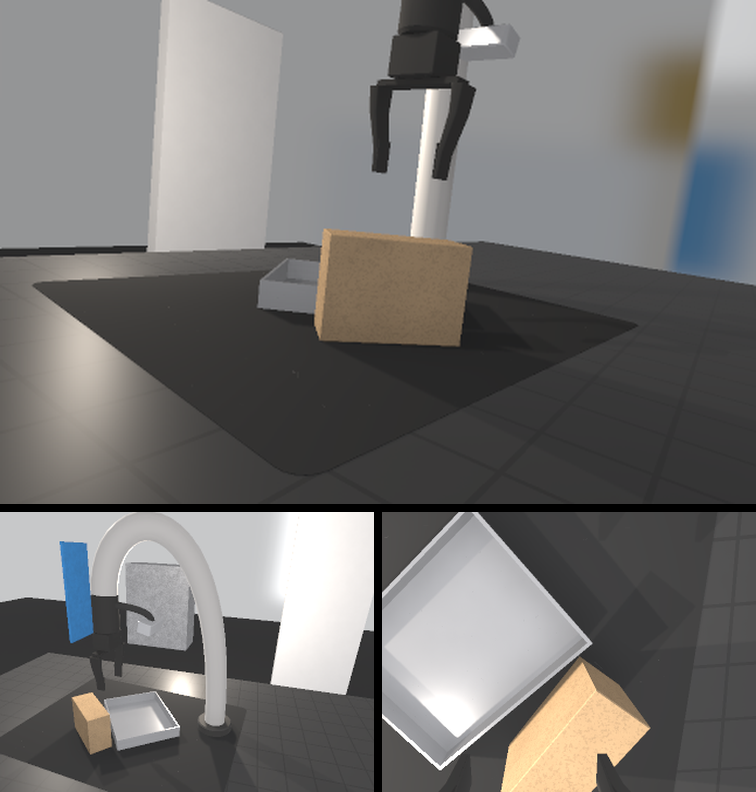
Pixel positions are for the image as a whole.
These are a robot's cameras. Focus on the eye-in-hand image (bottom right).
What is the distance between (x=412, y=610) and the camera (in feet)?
0.86

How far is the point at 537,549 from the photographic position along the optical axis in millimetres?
263

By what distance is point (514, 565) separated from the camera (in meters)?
0.26

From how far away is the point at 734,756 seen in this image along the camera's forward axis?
340mm

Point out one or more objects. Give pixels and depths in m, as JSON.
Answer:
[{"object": "box", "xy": [568, 747], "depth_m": 0.219}, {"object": "tray", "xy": [455, 641], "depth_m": 0.273}]

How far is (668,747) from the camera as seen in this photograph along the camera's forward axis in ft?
1.08

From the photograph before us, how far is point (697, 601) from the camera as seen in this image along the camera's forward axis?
29.2 cm

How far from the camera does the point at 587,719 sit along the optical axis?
0.703 feet
